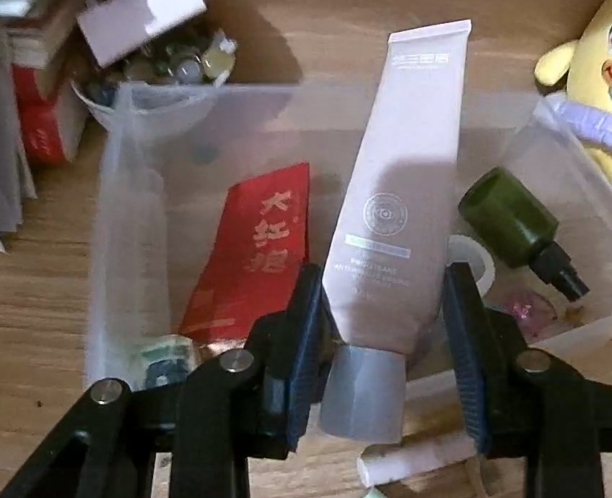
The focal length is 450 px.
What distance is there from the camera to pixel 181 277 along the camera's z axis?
23.3cm

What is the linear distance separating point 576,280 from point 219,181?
220mm

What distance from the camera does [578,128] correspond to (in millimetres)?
274

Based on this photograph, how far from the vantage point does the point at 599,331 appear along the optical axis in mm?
153

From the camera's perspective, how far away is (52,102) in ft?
0.718

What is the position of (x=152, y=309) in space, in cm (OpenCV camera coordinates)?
(-7.4, 3.1, 20.5)

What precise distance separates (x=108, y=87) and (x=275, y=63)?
14.5 cm

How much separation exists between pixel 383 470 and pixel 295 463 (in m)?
0.039

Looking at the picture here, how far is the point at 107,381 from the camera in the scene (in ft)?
0.270

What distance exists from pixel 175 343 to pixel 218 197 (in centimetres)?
11.9

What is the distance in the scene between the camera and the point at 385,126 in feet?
0.462

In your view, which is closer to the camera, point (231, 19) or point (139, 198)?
point (139, 198)

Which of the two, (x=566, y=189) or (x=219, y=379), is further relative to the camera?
(x=566, y=189)

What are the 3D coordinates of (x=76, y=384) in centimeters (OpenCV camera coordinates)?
(-11.5, 7.0, 19.2)

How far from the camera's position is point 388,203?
127mm

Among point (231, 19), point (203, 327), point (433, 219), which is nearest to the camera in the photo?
point (433, 219)

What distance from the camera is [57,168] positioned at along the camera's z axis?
263 millimetres

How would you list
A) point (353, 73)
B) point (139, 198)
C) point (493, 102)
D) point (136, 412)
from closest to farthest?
point (136, 412) < point (139, 198) < point (493, 102) < point (353, 73)

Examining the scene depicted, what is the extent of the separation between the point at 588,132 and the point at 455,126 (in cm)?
20.7

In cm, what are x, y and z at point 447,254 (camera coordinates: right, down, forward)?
(3.9, 0.2, 12.0)

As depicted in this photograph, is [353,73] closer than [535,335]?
No

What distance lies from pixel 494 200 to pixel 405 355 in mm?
166

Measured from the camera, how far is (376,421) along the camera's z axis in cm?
10.2
